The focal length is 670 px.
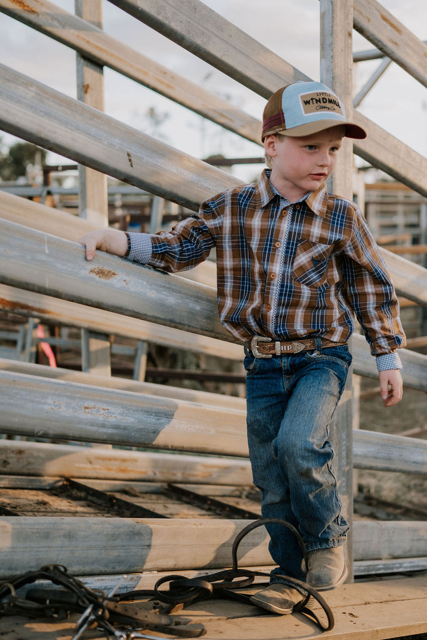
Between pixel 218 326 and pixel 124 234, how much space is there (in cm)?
38

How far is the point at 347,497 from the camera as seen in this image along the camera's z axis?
7.11 ft

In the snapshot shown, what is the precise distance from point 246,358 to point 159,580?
26.2 inches

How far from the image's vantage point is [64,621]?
4.96ft

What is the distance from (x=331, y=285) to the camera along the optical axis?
1.94m

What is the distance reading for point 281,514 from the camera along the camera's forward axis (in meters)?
1.89

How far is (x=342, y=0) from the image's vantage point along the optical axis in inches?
86.7

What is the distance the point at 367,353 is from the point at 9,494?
54.9 inches

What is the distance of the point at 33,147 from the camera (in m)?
29.2

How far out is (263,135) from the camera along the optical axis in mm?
1931

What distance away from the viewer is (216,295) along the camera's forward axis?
1.96 metres

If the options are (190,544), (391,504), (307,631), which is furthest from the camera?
(391,504)

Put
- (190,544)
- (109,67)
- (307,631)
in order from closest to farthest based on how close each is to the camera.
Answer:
(307,631) < (190,544) < (109,67)

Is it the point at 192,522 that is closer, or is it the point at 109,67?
the point at 192,522

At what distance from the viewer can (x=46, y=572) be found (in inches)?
58.3

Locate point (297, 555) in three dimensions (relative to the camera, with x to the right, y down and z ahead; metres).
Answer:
(0.24, 0.66, 1.86)

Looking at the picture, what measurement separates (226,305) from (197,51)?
762mm

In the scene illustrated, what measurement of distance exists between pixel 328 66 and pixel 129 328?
1.21 meters

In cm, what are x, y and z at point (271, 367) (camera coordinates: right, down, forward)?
(17, 13, 189)

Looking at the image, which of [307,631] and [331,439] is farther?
[331,439]

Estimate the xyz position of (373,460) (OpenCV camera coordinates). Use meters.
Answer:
(0.57, 0.50, 2.37)

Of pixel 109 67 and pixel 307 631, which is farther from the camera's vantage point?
pixel 109 67

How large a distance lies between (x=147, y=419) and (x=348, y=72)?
1.33 meters
